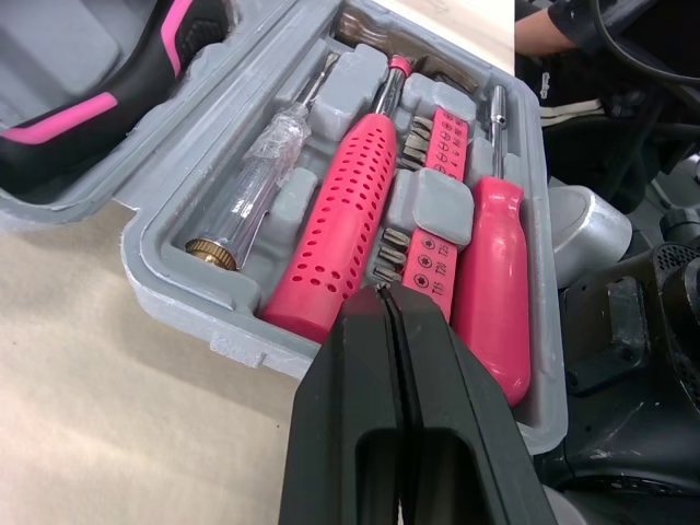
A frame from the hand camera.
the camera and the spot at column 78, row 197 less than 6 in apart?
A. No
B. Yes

B.

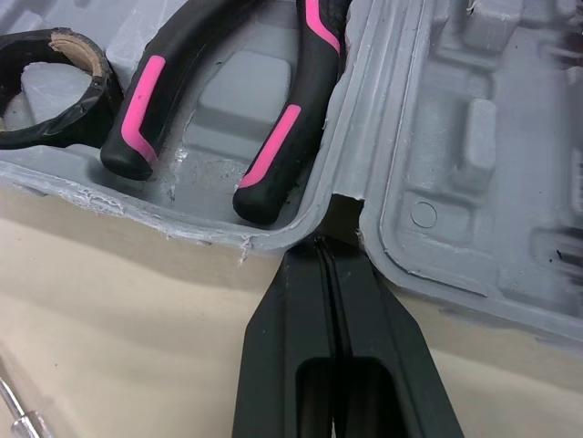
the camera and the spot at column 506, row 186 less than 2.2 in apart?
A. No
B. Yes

A.

